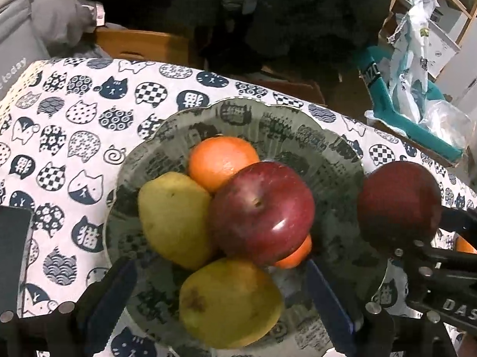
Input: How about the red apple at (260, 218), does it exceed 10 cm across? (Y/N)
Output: N
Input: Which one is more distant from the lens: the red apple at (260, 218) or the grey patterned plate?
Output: the grey patterned plate
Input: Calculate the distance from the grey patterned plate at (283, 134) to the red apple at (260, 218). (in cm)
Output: 15.4 cm
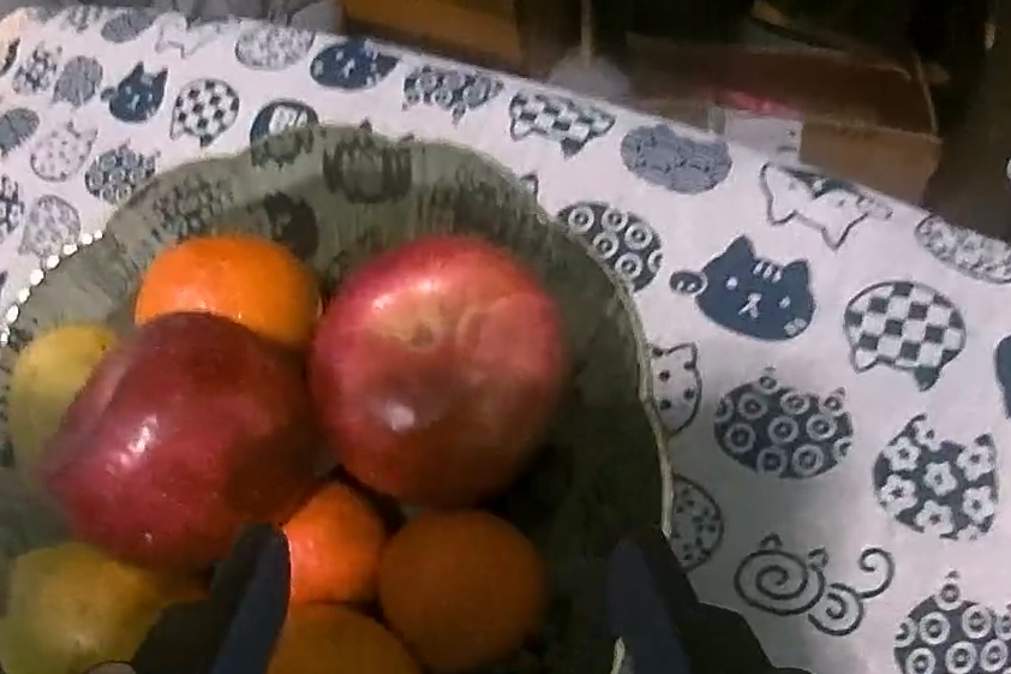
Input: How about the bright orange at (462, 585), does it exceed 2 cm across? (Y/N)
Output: Y
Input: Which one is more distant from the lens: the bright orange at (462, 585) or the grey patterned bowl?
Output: the grey patterned bowl
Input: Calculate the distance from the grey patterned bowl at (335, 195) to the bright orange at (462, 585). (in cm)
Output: 16.7 cm
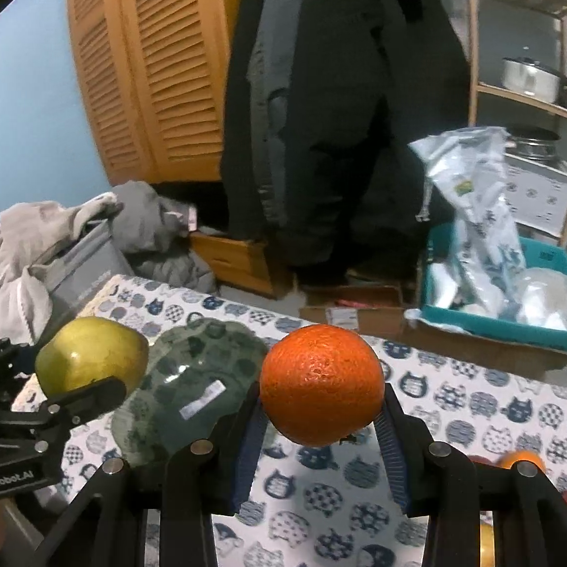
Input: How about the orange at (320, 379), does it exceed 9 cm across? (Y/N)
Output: N
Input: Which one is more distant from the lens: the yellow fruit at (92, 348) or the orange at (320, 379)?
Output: the yellow fruit
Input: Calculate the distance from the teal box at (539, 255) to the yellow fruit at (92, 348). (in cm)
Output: 79.5 cm
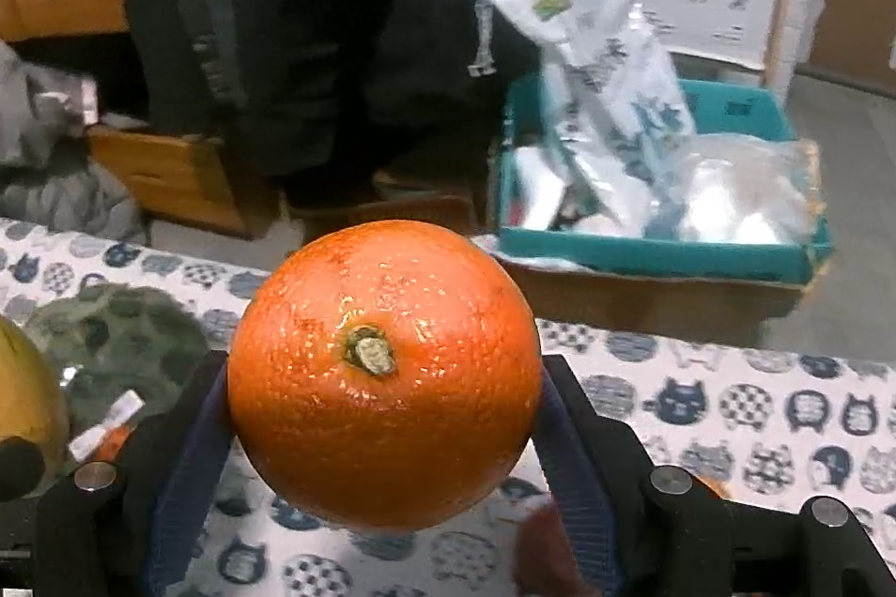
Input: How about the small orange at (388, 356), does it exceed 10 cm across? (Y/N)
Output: N
